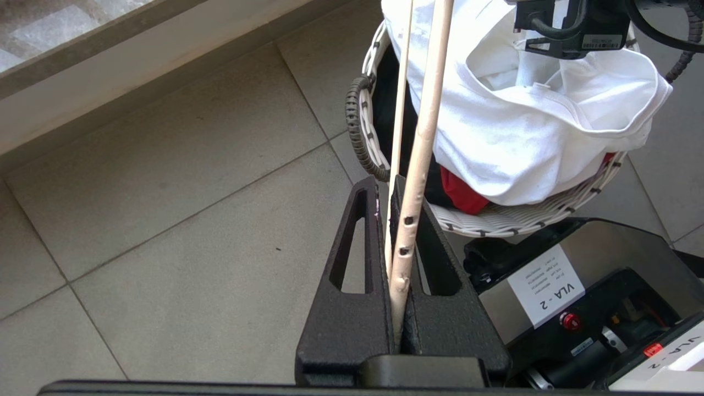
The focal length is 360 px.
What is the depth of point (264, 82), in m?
0.776
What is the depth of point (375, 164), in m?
0.456
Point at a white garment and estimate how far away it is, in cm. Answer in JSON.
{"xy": [541, 111], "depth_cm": 38.4}
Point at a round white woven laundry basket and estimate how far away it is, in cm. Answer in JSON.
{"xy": [502, 221], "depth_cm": 49.9}
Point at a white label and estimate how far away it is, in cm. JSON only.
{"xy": [546, 284], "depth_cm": 57.4}
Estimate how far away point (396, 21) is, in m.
0.432
